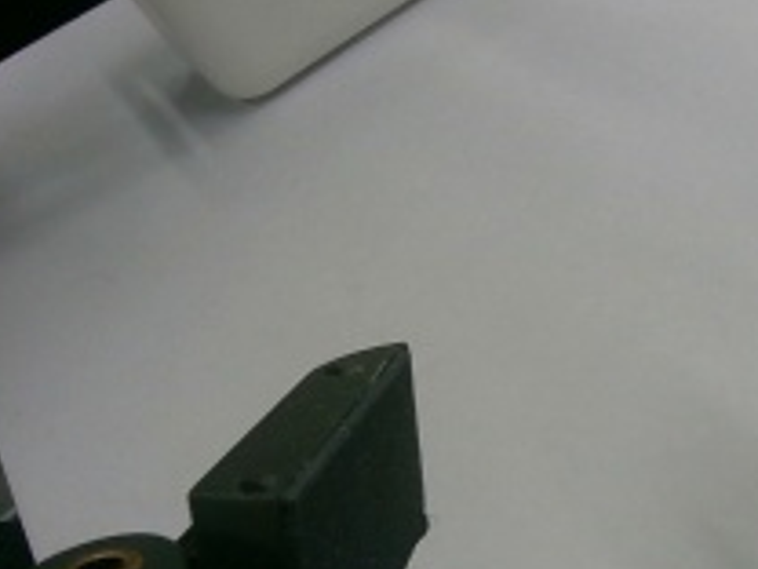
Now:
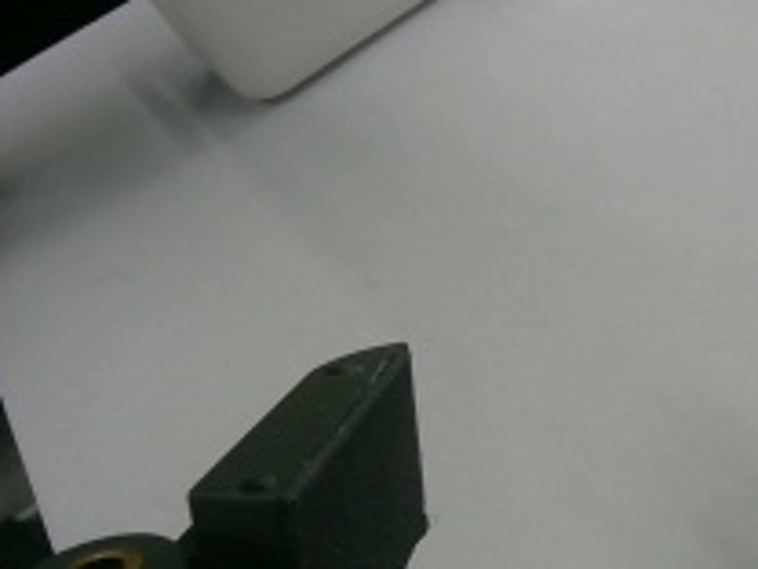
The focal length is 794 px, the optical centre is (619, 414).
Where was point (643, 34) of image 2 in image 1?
[628, 37]
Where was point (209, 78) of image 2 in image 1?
[192, 77]
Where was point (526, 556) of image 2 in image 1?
[510, 558]
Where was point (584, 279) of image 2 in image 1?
[569, 281]
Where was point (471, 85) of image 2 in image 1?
[457, 86]
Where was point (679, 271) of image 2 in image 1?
[663, 274]
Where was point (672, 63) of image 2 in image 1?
[657, 66]
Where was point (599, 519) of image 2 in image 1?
[582, 522]
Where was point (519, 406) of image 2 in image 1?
[503, 408]
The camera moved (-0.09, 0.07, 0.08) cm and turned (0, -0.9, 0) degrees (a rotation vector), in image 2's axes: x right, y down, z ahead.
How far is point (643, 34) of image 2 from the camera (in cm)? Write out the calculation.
Same point in image 1: (628, 37)
Lens distortion: small
Without the rotation = (628, 37) rotated by (0, 0.9, 0) degrees = (640, 37)
Shift in x = 640 − 643 = -3 px, too small to triangulate
Estimated depth ≈ 29.8 cm
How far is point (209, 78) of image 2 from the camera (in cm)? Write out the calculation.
Same point in image 1: (192, 77)
Lens distortion: small
Without the rotation = (192, 77) rotated by (0, 0.9, 0) degrees = (208, 80)
Shift in y = 80 − 78 = 2 px, too small to triangulate
Estimated depth ≈ 38.1 cm
